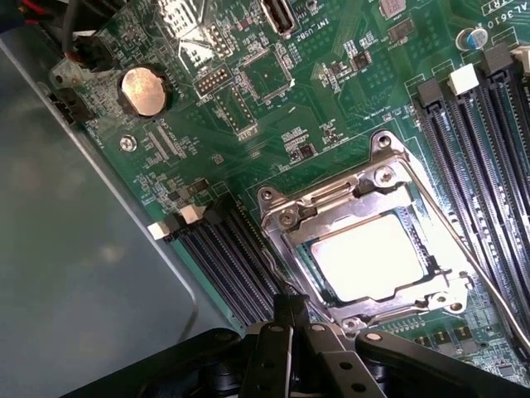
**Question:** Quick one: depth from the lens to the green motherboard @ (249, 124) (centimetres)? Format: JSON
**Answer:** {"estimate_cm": 14.1}

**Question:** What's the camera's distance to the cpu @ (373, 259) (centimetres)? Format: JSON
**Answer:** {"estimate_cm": 15.0}

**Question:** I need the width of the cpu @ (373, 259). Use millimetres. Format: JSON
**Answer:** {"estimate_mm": 43}

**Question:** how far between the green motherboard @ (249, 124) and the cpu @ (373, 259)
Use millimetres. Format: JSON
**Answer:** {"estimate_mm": 83}

